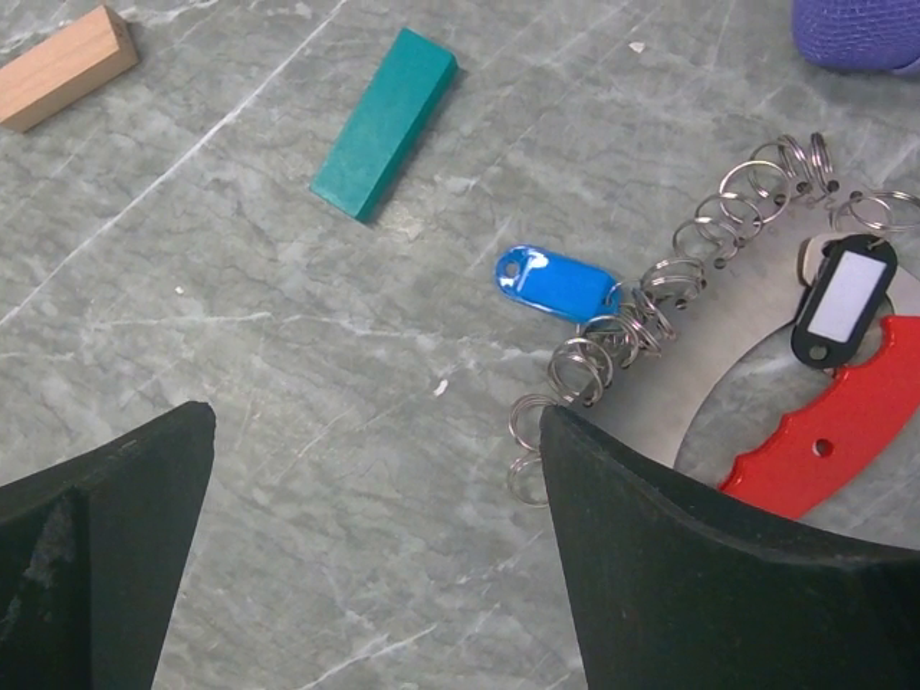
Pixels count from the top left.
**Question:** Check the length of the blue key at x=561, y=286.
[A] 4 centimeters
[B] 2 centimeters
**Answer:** A

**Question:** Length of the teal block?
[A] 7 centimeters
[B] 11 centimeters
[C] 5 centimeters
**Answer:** A

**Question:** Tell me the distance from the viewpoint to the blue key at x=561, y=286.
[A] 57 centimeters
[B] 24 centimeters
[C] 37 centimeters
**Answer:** B

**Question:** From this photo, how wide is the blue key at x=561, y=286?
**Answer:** 2 centimeters

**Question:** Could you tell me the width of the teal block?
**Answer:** 3 centimeters

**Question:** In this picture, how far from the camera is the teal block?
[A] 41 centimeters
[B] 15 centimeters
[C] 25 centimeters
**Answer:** C

